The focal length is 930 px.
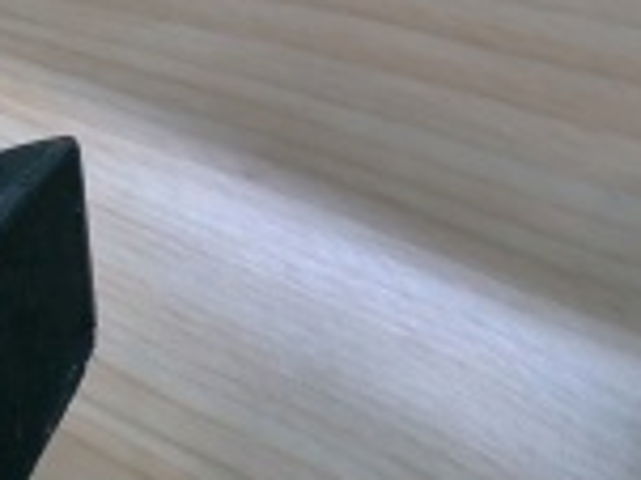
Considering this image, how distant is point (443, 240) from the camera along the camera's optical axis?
0.133 metres

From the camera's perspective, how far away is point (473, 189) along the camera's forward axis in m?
0.136

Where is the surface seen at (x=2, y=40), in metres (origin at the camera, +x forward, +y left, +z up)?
(0.159, 0.055, 0.035)

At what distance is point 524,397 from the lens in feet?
0.396

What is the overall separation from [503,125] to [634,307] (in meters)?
0.035

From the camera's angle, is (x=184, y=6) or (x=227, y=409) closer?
(x=227, y=409)

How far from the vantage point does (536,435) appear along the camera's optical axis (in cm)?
11.8

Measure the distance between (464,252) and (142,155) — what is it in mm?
52

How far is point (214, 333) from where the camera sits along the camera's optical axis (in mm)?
129

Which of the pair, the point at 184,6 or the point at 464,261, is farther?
the point at 184,6

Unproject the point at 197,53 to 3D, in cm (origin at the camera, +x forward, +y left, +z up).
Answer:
(15.4, 2.0, 3.1)

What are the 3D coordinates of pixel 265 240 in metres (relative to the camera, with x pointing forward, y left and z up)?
(0.136, 0.008, 0.000)

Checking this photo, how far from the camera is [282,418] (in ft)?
0.403

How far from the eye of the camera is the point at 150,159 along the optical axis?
5.68 inches

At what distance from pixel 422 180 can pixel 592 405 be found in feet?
0.133

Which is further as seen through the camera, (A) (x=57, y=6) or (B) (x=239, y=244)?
(A) (x=57, y=6)

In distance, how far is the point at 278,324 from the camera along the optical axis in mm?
129

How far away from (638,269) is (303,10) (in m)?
0.070

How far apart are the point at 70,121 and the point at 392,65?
0.053 m

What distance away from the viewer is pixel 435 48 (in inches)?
5.89

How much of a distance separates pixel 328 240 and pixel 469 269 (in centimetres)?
2.1
